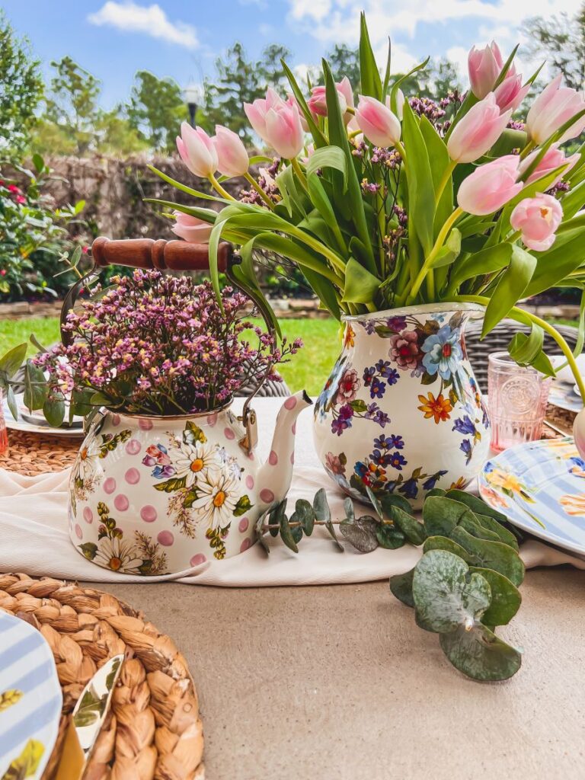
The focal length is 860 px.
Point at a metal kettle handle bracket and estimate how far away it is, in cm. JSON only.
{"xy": [173, 262], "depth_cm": 76.5}
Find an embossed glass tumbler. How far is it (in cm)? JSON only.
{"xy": [515, 401], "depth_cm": 103.2}
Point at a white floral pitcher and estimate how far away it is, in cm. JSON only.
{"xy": [402, 404], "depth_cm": 81.5}
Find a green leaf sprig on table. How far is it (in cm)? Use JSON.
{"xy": [443, 570], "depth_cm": 63.4}
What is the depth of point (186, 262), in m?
0.763
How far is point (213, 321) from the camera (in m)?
0.766
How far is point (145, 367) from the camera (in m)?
0.707
